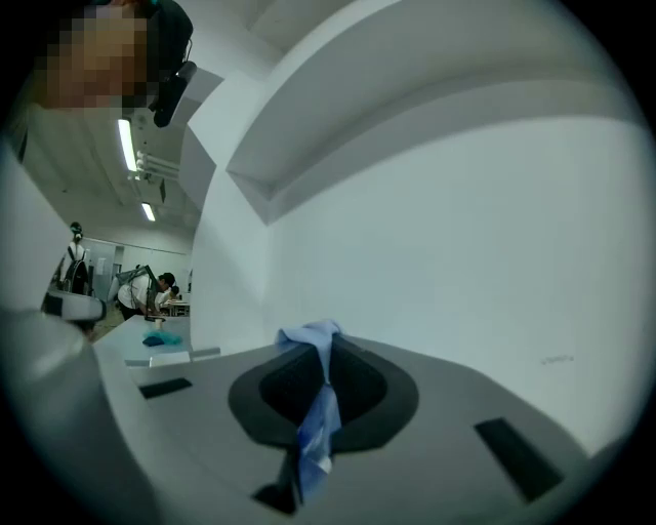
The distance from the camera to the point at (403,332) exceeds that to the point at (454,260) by 2.8 centimetres.
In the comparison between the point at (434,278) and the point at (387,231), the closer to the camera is the point at (434,278).
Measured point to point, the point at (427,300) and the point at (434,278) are 2.7 centimetres apart.
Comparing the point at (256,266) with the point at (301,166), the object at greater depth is the point at (256,266).
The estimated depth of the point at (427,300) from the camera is 15.9 centimetres.
